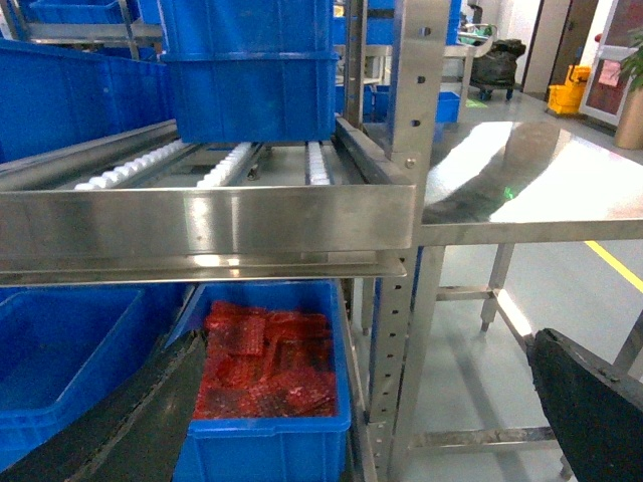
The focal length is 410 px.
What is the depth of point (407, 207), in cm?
39.7
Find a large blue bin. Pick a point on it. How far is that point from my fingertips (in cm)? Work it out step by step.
Where the fingertips would meet: at (363, 340), depth ≈ 10.1 cm
Large blue bin: at (206, 25), depth ≈ 75.9 cm
Ahead = object depth - fingertip depth = 75.9 - 10.1 = 65.8 cm
Right of the fingertips ≈ -23.7 cm
Down from the fingertips ≈ -44.6 cm
Distance = √(ahead² + right² + down²) = √(65.8² + (-23.7)² + (-44.6)²) = 82.9 cm
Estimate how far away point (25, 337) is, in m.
1.02
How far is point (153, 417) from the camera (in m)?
0.07
